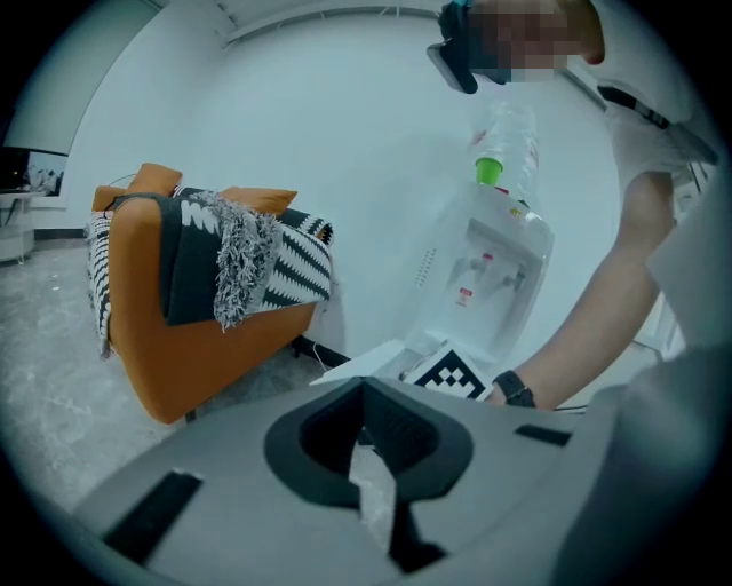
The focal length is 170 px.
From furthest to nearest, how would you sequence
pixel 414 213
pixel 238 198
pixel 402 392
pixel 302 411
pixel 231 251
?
pixel 414 213, pixel 238 198, pixel 231 251, pixel 402 392, pixel 302 411

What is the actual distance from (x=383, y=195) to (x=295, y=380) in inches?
33.99

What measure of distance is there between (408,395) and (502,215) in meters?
0.456

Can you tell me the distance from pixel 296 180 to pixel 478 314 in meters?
0.906

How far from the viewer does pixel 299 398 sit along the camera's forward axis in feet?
0.244

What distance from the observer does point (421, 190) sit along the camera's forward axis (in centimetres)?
63.0

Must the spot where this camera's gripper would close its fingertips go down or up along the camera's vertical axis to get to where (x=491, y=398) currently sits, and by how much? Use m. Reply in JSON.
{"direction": "down", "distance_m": 0.045}

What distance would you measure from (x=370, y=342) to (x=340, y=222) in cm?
55.0

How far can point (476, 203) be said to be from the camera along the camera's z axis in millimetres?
331

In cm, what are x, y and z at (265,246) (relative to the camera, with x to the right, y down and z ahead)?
(-17.8, -8.5, 27.9)

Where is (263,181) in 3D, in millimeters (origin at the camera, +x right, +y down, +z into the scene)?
(-524, -582, 723)

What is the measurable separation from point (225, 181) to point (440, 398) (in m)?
1.324

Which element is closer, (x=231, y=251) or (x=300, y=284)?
(x=231, y=251)

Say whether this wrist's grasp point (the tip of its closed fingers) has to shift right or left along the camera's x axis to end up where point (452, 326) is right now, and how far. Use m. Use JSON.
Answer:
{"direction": "right", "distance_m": 0.217}

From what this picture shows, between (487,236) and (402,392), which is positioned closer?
(402,392)

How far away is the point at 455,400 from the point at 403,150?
2.859ft

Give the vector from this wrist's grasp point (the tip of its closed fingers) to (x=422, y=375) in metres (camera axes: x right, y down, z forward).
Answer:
(0.044, 0.021, 0.033)

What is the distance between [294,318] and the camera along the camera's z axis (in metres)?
0.600

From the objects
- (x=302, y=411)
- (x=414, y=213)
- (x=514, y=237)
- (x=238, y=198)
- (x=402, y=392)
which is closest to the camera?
(x=302, y=411)

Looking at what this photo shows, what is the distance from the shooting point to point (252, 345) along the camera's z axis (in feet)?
1.276

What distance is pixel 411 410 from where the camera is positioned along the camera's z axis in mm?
65

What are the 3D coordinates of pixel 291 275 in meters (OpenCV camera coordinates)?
(-0.172, -0.043, 0.382)

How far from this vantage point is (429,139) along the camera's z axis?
22.97 inches

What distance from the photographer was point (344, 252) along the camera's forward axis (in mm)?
720

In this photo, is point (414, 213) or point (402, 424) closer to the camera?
point (402, 424)

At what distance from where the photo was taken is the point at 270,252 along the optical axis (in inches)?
11.22

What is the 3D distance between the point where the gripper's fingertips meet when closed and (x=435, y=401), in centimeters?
4.5
